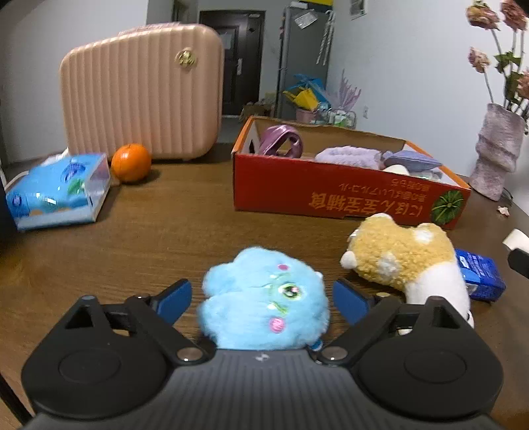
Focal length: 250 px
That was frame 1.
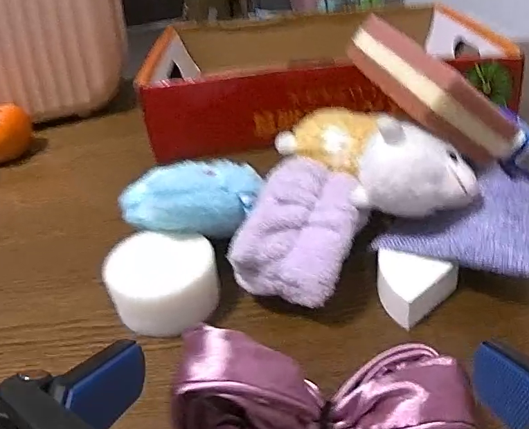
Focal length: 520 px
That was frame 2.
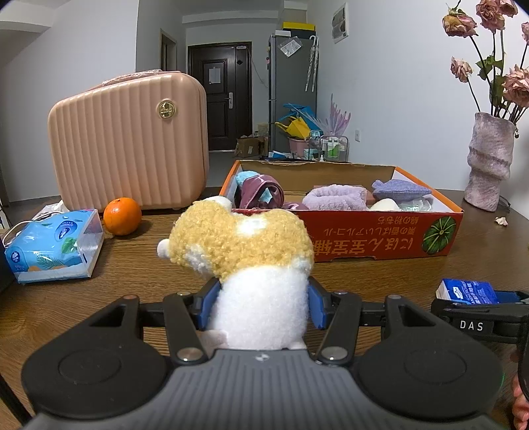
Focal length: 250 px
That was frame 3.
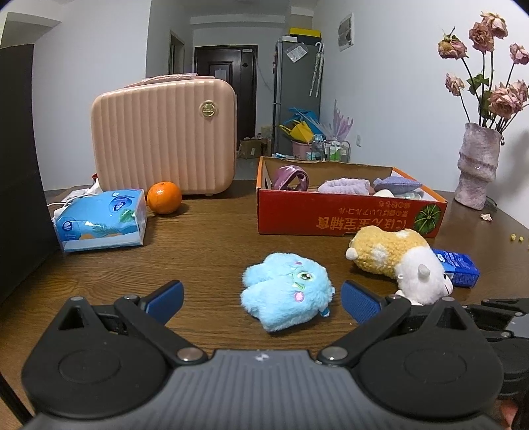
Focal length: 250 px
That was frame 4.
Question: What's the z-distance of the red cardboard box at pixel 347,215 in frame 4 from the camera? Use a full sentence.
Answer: The camera is separated from the red cardboard box at pixel 347,215 in frame 4 by 13.8 inches.

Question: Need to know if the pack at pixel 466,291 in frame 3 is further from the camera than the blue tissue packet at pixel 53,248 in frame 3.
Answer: Nope.

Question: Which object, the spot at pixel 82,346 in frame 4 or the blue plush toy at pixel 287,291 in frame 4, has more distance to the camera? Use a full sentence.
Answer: Comparing how far the spot at pixel 82,346 in frame 4 and the blue plush toy at pixel 287,291 in frame 4 are from the camera, the farther is the blue plush toy at pixel 287,291 in frame 4.

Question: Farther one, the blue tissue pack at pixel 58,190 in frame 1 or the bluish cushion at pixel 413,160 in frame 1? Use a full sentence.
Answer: Of the blue tissue pack at pixel 58,190 in frame 1 and the bluish cushion at pixel 413,160 in frame 1, the one with the larger depth is the bluish cushion.

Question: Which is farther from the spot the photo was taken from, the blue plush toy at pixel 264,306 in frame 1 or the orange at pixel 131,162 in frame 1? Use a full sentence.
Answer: In terms of distance to the camera, between the blue plush toy at pixel 264,306 in frame 1 and the orange at pixel 131,162 in frame 1 the larger belongs to the orange.

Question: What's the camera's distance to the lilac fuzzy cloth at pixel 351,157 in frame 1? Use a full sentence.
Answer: From where the picture was taken, the lilac fuzzy cloth at pixel 351,157 in frame 1 is about 11.7 inches away.

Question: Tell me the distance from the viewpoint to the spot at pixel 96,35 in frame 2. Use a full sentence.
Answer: The depth of the spot at pixel 96,35 in frame 2 is 19.7 inches.

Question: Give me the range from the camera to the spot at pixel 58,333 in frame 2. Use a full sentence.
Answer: The depth of the spot at pixel 58,333 in frame 2 is 10.8 inches.

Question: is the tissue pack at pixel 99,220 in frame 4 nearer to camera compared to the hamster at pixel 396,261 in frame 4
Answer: Nope.

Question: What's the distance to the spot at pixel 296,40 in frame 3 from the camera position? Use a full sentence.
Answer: Looking through the camera, the spot at pixel 296,40 in frame 3 is about 90.6 inches away.

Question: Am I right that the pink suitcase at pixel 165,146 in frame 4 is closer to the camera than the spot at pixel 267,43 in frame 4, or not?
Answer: Yep.

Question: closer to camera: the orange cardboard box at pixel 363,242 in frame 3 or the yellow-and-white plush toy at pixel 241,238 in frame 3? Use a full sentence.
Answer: Between the orange cardboard box at pixel 363,242 in frame 3 and the yellow-and-white plush toy at pixel 241,238 in frame 3, the one more in the foreground is the yellow-and-white plush toy.

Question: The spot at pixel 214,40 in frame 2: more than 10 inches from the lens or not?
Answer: Yep.

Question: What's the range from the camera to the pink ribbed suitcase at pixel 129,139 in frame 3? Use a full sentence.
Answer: The picture puts the pink ribbed suitcase at pixel 129,139 in frame 3 at a depth of 13.3 inches.

